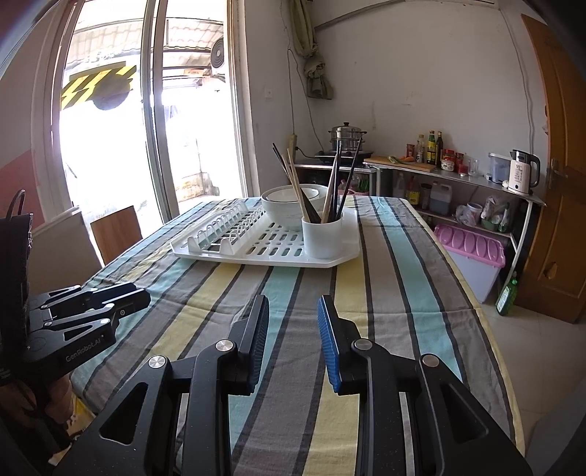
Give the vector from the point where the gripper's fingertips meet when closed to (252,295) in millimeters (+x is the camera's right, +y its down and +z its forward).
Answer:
(-57, 34, 181)

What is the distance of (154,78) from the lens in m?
0.862

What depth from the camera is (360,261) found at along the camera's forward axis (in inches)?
14.52

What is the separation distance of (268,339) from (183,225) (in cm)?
49.7

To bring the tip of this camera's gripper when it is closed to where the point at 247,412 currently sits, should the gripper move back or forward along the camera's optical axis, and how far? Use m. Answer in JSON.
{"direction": "forward", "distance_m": 0.030}

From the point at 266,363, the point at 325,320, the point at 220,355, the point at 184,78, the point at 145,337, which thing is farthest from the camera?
the point at 184,78

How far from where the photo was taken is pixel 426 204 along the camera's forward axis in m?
1.408

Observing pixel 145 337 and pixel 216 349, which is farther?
pixel 145 337

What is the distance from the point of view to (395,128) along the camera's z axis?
1.442 meters

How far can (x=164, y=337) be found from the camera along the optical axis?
239 millimetres

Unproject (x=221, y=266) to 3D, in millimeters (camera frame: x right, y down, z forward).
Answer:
(-125, 36, 392)

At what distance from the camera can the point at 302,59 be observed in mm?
1435

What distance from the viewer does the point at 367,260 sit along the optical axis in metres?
0.372

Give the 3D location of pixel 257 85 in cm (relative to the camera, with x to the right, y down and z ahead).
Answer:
(-24.0, -113.7, 129.7)

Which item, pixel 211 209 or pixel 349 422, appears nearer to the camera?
pixel 349 422

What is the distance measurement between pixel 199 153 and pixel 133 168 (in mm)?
2130

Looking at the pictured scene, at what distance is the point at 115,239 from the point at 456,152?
222.7cm

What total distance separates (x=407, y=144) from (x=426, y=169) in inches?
19.70

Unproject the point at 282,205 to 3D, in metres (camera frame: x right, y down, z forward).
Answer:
(-0.017, -0.077, 0.435)

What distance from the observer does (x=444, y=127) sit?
3.867ft

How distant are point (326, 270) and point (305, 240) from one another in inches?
2.44

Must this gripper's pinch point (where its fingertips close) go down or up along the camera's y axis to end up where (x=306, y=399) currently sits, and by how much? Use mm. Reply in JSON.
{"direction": "down", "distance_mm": 103}

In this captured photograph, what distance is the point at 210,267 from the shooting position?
0.389m

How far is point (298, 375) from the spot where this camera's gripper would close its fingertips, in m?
0.113

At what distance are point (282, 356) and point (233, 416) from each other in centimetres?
8.4

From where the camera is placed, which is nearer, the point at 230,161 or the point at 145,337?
the point at 145,337

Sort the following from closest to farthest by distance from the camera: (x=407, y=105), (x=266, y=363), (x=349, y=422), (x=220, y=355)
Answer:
1. (x=220, y=355)
2. (x=349, y=422)
3. (x=266, y=363)
4. (x=407, y=105)
